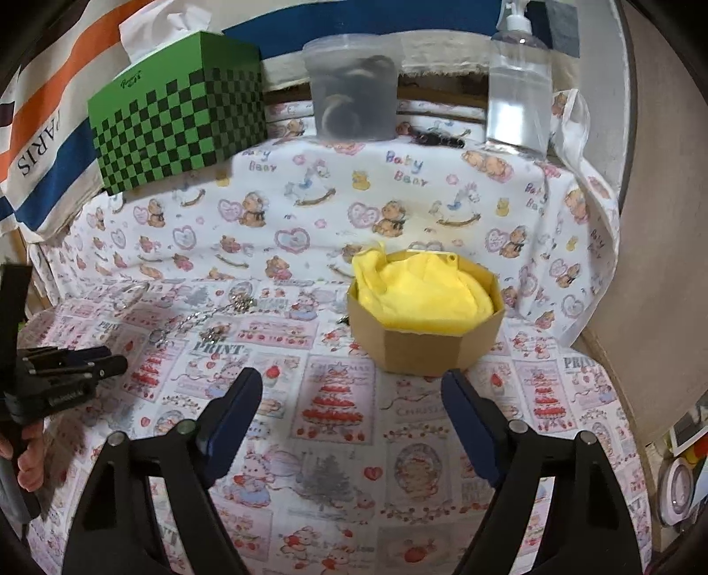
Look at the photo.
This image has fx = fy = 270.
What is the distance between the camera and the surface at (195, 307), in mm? ~264 mm.
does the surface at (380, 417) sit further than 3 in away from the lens Yes.
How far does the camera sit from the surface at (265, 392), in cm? ~18.4 cm.
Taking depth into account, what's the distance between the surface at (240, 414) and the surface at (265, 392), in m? ~0.107 m.
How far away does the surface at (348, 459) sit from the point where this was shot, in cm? ~14.5 cm.
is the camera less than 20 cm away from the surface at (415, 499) Yes.
